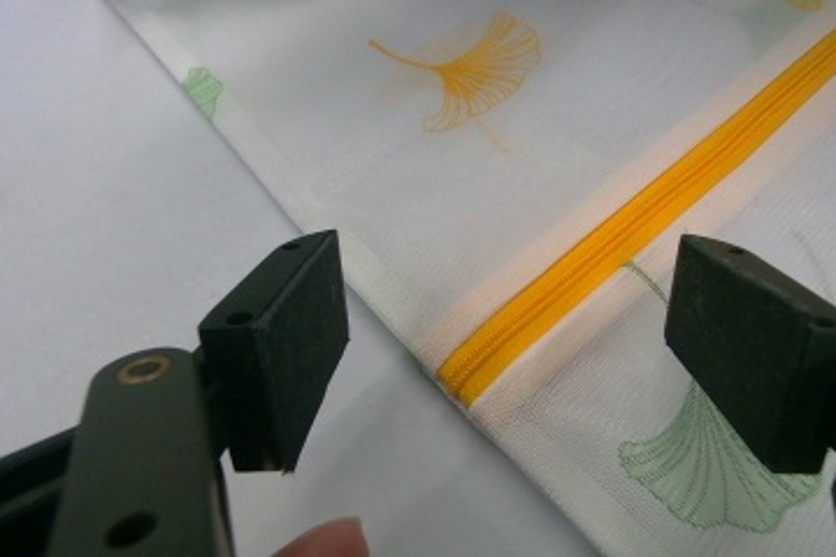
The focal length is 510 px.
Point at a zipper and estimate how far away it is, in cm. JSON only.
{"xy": [512, 330], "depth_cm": 12.8}
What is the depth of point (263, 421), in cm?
7.3
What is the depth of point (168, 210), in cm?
16.0
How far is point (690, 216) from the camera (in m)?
0.137
